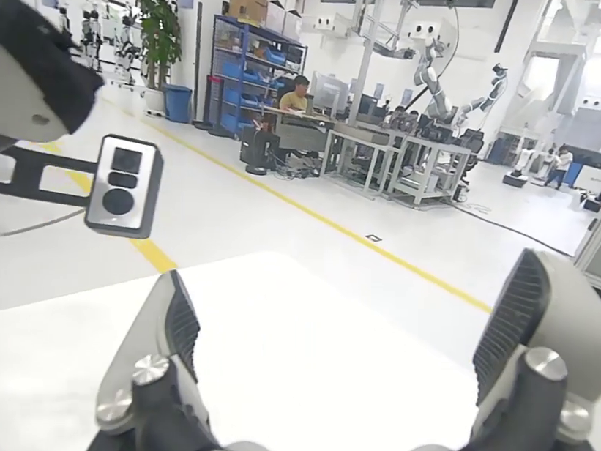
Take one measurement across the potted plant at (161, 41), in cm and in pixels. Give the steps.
Actual span ≈ 52.9 cm
Edge pixels: (142, 44), (180, 40)
Span in pixels = √((180 − 142)² + (44 − 40)²) = 38 px
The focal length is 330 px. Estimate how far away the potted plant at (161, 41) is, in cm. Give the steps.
Depth = focal length × actual span ÷ span in pixels = 330 × 52.9 ÷ 38 = 459.4 cm
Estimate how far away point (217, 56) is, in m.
4.52
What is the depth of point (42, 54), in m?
0.11
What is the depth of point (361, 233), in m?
2.85
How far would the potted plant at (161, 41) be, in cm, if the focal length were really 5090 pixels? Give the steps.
Depth = focal length × actual span ÷ span in pixels = 5090 × 52.9 ÷ 38 = 7085.8 cm
